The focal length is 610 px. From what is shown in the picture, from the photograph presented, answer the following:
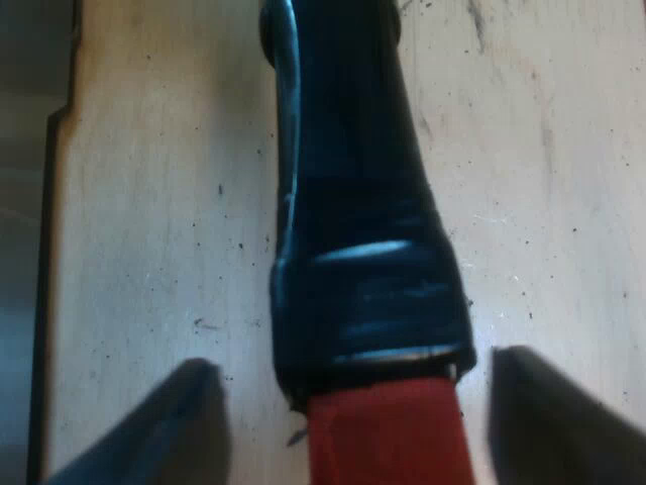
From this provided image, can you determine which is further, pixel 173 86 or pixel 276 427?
pixel 173 86

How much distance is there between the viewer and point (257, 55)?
10.05 inches

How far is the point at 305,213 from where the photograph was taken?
8.7 centimetres

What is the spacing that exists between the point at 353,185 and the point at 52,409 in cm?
18.2

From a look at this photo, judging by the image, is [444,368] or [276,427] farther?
[276,427]

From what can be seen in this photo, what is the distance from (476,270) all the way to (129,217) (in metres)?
0.135

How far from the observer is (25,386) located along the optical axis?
20.1cm

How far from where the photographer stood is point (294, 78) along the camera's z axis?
3.86 inches

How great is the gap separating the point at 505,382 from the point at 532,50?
186 mm

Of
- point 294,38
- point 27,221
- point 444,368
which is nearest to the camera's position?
point 444,368

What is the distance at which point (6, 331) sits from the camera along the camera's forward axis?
0.636ft

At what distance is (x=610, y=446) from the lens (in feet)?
0.266

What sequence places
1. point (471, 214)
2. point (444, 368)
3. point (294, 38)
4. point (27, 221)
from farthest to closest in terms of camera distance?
1. point (471, 214)
2. point (27, 221)
3. point (294, 38)
4. point (444, 368)

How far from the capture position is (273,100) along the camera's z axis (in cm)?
25.0

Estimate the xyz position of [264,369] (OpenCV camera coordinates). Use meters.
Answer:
(-0.024, 0.041, 0.224)

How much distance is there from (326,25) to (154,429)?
0.069m

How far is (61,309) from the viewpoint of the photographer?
23.2cm

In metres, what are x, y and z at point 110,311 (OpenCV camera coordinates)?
(-0.083, 0.020, 0.231)

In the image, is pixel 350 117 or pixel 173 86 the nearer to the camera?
pixel 350 117

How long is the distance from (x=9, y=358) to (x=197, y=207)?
0.084m

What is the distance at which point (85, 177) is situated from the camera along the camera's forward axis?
245 millimetres

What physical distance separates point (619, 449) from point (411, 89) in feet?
0.632

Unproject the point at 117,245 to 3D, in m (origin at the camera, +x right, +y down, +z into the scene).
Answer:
(-0.082, -0.005, 0.237)
